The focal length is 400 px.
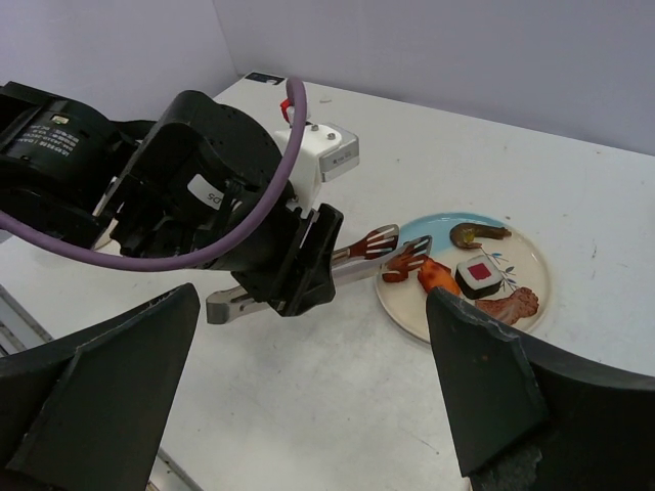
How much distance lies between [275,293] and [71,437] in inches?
9.79

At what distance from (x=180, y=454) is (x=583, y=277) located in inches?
19.48

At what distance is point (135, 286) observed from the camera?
57.6cm

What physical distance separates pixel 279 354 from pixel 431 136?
0.463 metres

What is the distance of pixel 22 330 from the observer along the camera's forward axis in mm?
575

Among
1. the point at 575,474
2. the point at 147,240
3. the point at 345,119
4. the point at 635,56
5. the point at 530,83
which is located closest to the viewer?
the point at 575,474

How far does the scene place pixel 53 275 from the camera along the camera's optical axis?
61.9 centimetres

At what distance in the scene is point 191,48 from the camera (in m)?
0.900

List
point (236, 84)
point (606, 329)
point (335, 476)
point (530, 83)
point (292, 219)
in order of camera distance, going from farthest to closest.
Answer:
point (236, 84), point (530, 83), point (606, 329), point (335, 476), point (292, 219)

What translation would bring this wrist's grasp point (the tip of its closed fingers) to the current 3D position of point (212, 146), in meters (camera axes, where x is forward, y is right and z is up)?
(0.056, -0.053, 0.071)

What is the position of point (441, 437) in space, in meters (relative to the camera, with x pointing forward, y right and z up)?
(0.383, 0.110, -0.179)

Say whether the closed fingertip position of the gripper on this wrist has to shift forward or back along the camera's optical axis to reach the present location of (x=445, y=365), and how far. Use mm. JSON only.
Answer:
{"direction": "back", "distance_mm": 20}

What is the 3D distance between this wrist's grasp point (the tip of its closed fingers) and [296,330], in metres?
0.349

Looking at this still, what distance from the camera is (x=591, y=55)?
56.4 cm

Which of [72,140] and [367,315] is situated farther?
[367,315]

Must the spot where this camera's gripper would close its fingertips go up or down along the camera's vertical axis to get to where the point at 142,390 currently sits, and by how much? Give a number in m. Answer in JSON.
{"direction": "down", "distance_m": 0.021}

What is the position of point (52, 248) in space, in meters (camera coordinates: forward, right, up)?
(0.200, -0.139, 0.002)

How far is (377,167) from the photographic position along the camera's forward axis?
2.197 ft

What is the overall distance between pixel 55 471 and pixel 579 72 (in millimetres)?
731

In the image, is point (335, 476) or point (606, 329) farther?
point (606, 329)

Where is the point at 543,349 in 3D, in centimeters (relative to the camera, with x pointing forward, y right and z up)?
(8.8, 4.8, -2.2)

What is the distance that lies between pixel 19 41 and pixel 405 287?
2.412 feet

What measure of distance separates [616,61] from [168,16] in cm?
81.9

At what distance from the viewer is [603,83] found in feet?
1.896

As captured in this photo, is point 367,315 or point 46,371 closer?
point 46,371

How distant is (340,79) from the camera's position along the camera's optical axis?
861mm

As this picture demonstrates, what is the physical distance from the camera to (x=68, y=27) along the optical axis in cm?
69.7
